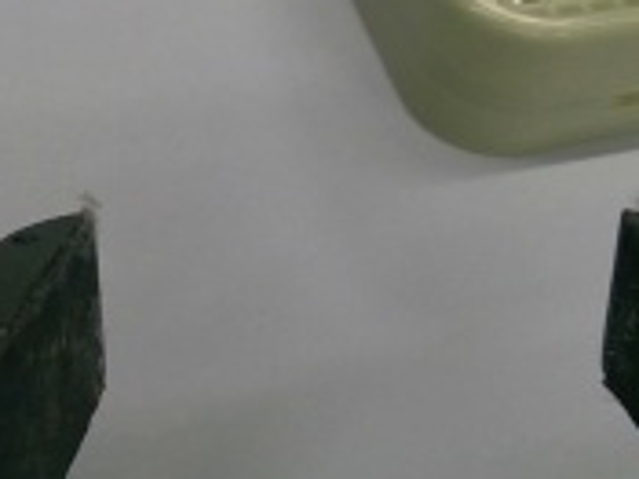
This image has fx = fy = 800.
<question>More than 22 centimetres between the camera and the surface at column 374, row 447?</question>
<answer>Nope</answer>
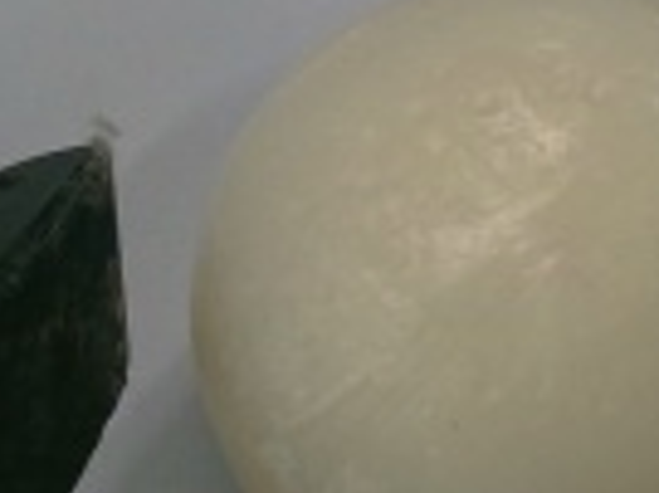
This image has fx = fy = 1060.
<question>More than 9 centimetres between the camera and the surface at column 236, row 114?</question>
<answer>Yep</answer>
